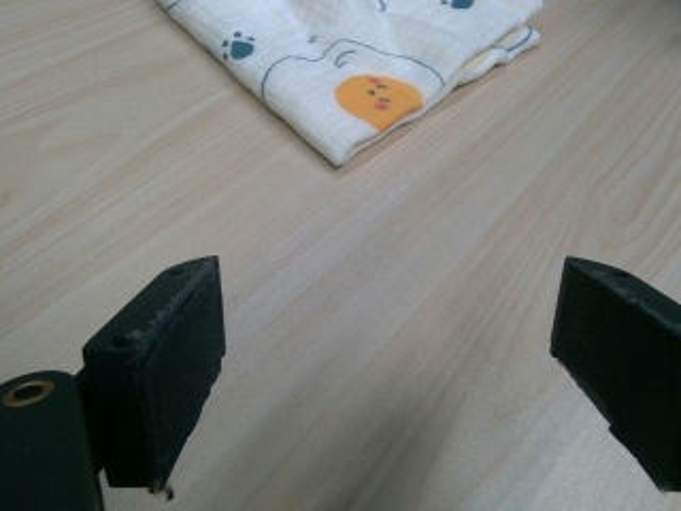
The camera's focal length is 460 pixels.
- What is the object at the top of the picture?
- It is a folded white cloth with paw prints and an orange cartoon face on it.
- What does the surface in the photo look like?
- It is a flat, light-coloured surface with a wood-grain pattern.
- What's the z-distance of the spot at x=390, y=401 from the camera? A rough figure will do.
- About 0.13 m.
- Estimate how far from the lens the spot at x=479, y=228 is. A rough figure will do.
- About 0.17 m.
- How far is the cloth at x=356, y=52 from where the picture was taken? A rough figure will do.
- About 0.20 m.
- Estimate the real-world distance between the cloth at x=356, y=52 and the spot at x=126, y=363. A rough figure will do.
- About 0.18 m.
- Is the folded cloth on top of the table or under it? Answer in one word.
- On
